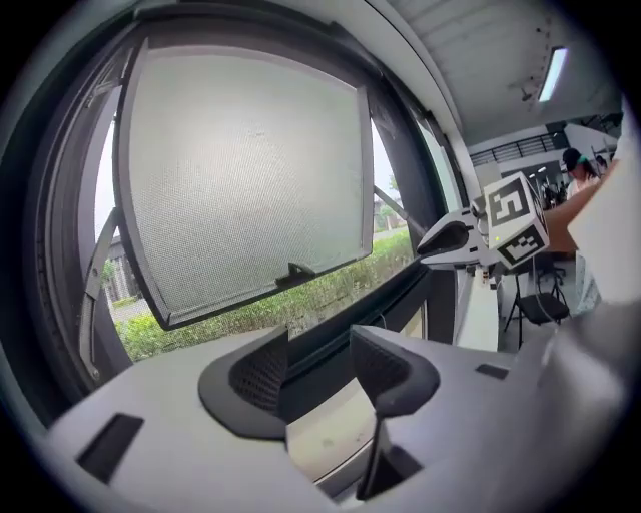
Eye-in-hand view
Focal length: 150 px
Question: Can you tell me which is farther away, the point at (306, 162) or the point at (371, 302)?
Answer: point at (306, 162)

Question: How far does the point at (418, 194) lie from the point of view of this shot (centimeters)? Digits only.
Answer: 46.1

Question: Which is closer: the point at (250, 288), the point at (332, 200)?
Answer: point at (250, 288)

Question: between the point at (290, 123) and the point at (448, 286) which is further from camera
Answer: point at (448, 286)

